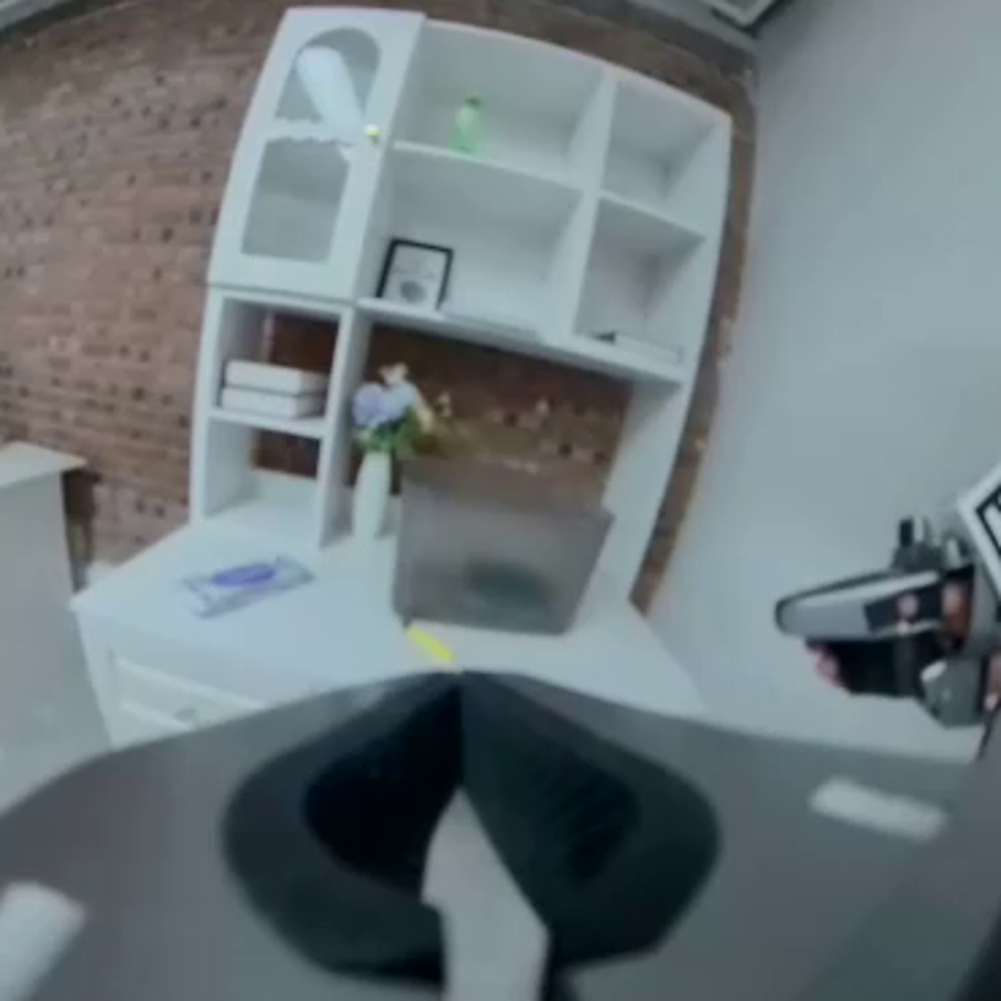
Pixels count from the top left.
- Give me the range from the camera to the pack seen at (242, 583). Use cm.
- 61.3 centimeters
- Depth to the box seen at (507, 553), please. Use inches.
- 24.7 inches
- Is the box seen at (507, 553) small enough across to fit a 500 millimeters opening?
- yes
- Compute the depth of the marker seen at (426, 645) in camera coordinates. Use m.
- 0.598 meters
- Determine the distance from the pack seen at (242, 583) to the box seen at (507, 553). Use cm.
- 43.4 centimeters
